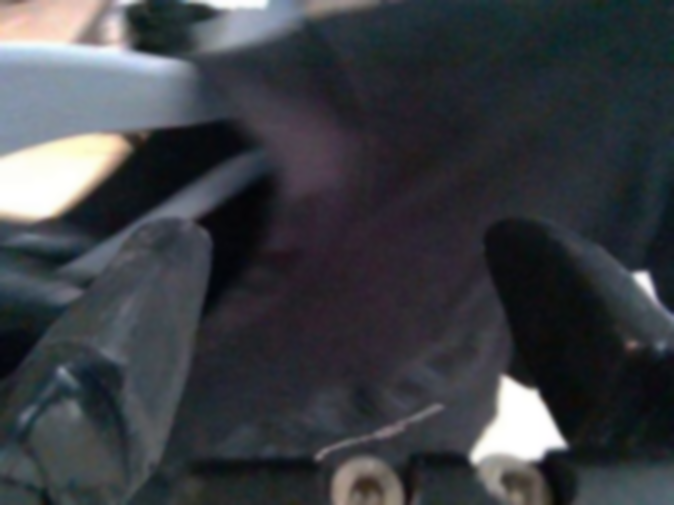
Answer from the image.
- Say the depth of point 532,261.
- It's 9cm away.
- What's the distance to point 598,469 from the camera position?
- Approximately 5cm.
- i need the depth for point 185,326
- Somewhere near 8cm.
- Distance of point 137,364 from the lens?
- Maybe 6cm.
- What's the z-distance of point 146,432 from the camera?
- 6cm or so.
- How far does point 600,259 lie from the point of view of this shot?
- Close to 7cm.
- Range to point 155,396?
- 6cm, roughly.
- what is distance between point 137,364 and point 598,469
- ~7cm
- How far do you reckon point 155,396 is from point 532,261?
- Close to 8cm.
